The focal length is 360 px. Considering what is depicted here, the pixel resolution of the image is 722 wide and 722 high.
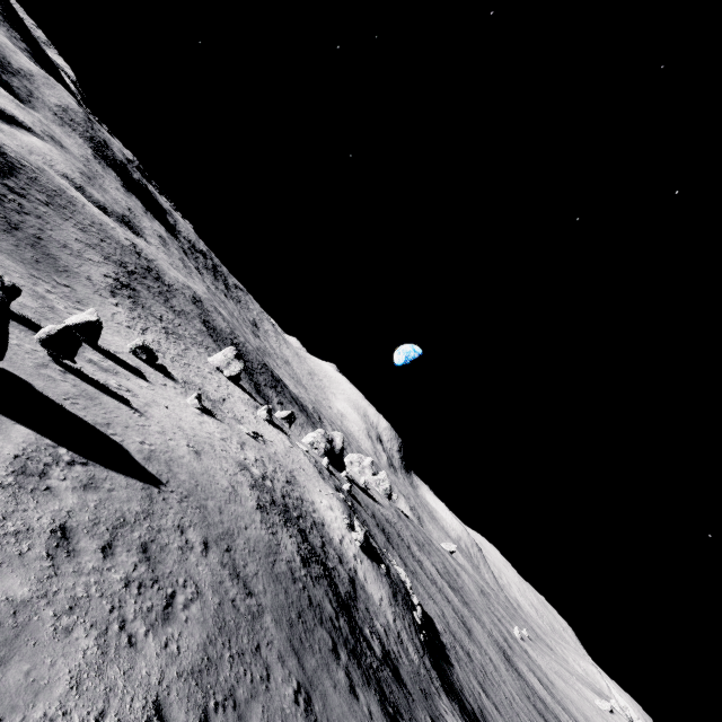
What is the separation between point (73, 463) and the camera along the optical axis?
33.2 ft

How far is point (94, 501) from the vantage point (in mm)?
9430

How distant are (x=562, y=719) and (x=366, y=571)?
8105cm

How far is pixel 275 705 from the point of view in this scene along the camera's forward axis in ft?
28.6

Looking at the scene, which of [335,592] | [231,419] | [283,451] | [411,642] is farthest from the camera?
[283,451]

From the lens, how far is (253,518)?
17547 millimetres

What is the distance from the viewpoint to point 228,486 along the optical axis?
18312mm

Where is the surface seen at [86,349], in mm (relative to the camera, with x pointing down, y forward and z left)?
(-791, 24094, 18334)

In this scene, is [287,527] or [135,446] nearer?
[135,446]

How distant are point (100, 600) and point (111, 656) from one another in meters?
1.17

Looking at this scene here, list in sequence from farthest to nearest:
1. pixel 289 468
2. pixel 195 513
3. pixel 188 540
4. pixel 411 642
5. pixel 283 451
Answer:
pixel 283 451 → pixel 289 468 → pixel 411 642 → pixel 195 513 → pixel 188 540

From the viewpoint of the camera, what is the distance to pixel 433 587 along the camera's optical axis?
64625mm

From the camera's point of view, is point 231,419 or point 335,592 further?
point 231,419

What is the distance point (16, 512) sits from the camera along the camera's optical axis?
733 cm

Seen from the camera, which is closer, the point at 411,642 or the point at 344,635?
the point at 344,635

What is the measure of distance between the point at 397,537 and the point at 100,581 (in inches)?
2860

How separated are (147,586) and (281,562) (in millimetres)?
8668

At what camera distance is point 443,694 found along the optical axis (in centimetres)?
2584

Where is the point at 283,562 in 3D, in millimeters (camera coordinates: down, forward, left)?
(9117, 16344, 3499)

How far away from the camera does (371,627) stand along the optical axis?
68.3 feet

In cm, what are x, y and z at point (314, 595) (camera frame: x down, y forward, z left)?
(1068, 1647, 214)

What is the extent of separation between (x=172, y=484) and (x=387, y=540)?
5291 cm

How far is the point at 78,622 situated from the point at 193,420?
21647 mm
